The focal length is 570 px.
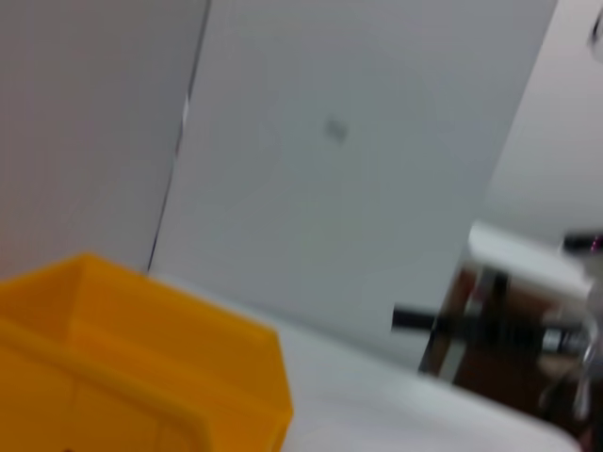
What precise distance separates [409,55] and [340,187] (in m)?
0.178

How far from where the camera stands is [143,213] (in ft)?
2.484

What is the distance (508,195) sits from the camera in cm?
240.8

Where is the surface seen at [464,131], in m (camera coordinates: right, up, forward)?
(0.200, 0.115, 0.684)

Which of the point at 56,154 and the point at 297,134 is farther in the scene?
the point at 297,134

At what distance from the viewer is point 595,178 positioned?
91.23 inches

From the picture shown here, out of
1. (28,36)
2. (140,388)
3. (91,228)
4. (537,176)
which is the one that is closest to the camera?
(140,388)

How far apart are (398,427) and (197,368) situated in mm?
230

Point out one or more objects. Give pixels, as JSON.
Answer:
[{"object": "trash can", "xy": [142, 378]}]

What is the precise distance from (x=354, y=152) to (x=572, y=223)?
6.490 ft

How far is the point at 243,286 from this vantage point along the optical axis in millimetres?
793

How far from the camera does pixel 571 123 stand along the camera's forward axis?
2.284m

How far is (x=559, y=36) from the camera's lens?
2219mm

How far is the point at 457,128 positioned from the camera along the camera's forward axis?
68.4 centimetres

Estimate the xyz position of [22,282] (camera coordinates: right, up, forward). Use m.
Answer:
(-0.194, -0.038, 0.411)

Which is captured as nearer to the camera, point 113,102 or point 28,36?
point 28,36

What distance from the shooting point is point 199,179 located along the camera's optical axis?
770mm

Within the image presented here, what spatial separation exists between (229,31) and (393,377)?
46.1cm
